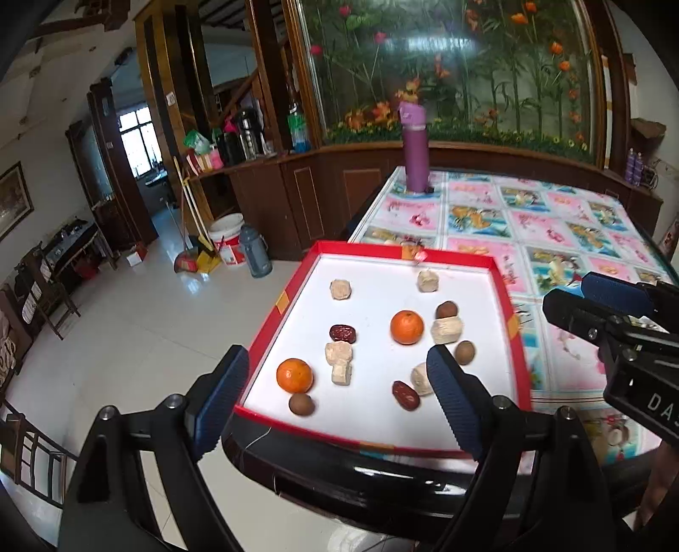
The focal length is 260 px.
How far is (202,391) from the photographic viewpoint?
0.074m

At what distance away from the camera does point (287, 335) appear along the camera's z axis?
28.0 centimetres

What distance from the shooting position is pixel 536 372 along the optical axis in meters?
0.196

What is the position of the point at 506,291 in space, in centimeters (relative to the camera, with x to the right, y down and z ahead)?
(20.1, 1.4, 26.1)

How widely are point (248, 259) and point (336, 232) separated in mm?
616

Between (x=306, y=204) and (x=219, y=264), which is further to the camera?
(x=219, y=264)

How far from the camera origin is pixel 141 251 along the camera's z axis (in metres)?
2.512

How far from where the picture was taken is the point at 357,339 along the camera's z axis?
0.265m

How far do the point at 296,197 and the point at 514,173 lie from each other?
128.5 centimetres

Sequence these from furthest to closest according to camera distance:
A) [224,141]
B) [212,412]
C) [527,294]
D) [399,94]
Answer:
[224,141] → [399,94] → [527,294] → [212,412]

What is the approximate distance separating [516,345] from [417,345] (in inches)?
4.15

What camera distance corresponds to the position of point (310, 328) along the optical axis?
0.935 ft

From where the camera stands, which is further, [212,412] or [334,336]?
[334,336]

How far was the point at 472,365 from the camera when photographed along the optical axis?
0.218 m

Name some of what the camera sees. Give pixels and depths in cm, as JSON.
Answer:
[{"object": "table", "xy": [552, 221], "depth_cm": 41.1}, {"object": "date", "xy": [343, 333], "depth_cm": 25.5}, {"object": "red-rimmed tray", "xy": [516, 323], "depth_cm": 22.2}, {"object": "purple bottle", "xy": [415, 147], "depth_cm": 52.7}]

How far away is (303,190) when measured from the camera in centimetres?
151.7

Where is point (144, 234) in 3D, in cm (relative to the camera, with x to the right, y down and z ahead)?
(-256.2, -59.9, 275.1)

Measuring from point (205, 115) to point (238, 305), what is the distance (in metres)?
1.538
